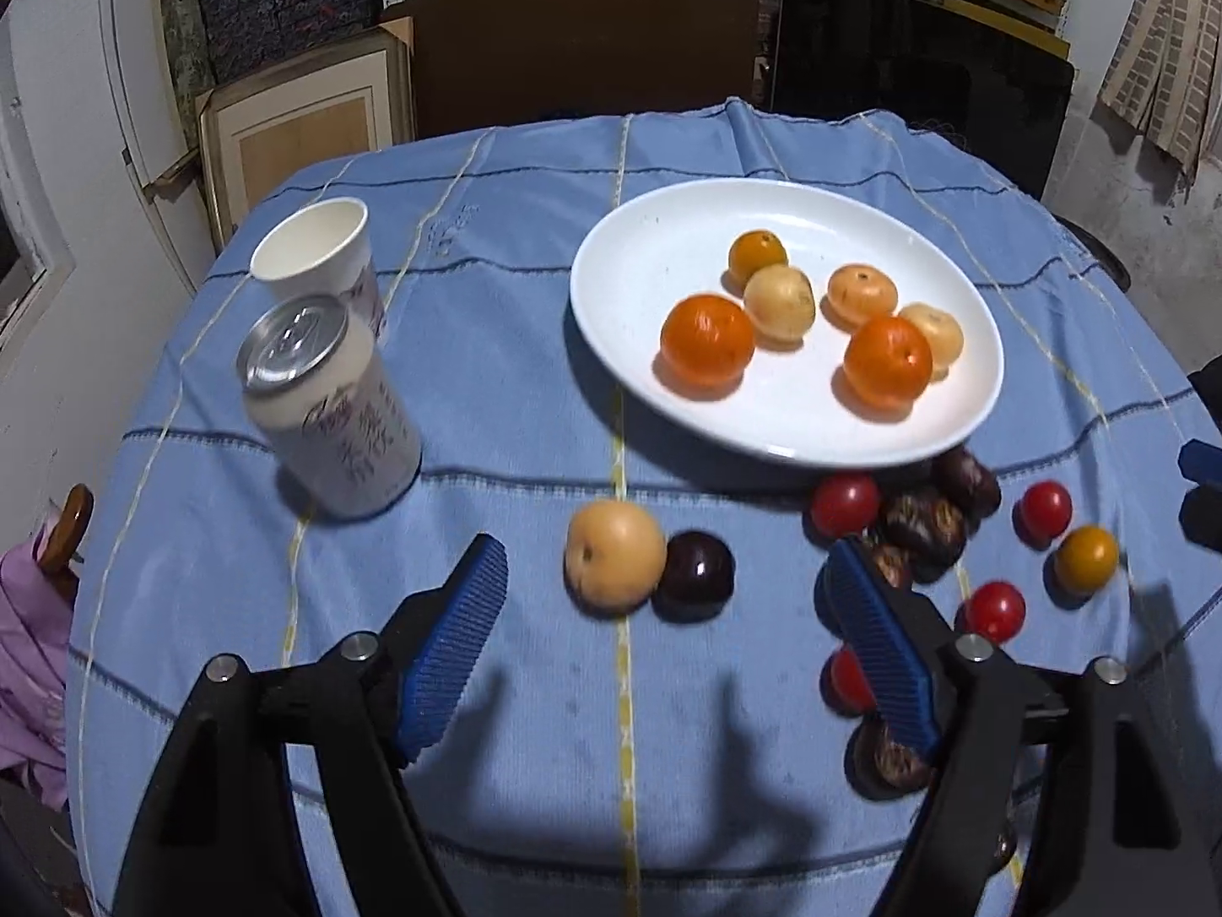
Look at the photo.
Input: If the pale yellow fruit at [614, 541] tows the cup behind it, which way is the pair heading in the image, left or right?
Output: right
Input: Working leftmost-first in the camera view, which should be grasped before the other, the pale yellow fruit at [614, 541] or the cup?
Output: the cup
